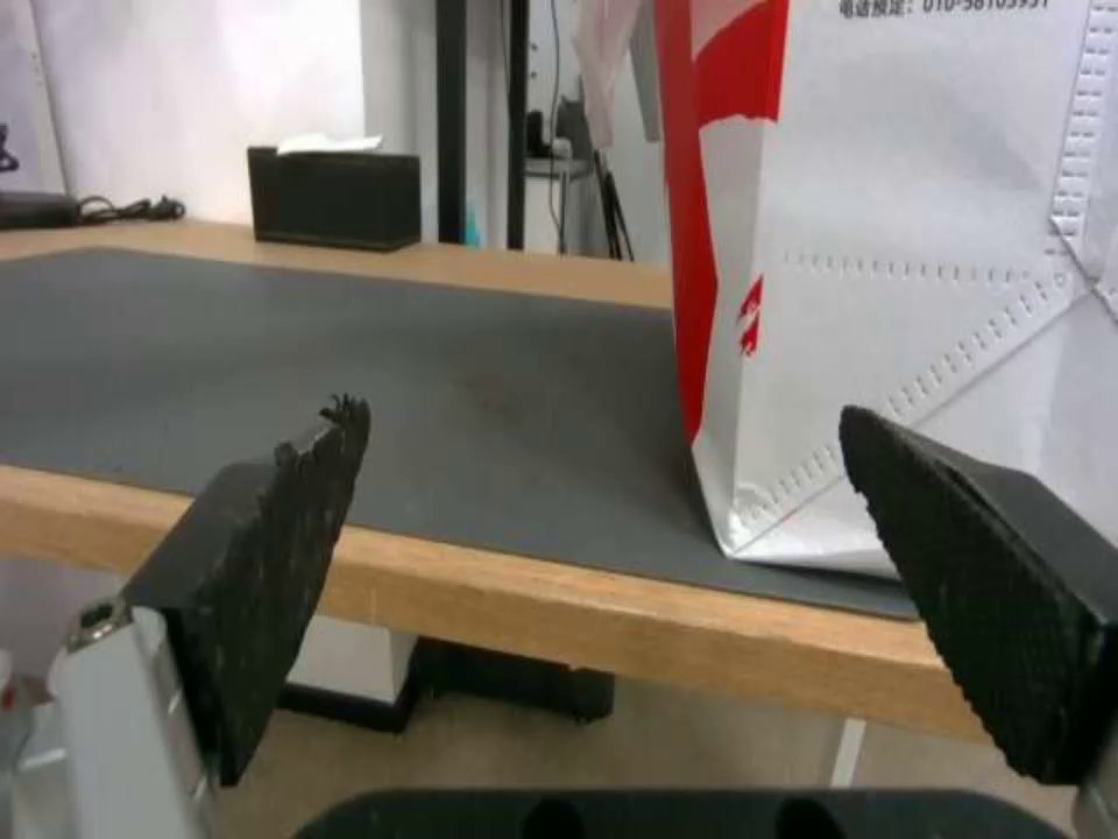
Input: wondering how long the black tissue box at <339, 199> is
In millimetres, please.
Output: around 224 millimetres
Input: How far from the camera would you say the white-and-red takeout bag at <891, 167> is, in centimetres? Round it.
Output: around 21 centimetres
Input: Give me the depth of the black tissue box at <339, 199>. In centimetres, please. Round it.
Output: around 75 centimetres
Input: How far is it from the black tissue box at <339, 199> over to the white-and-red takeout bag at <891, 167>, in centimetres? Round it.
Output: around 70 centimetres
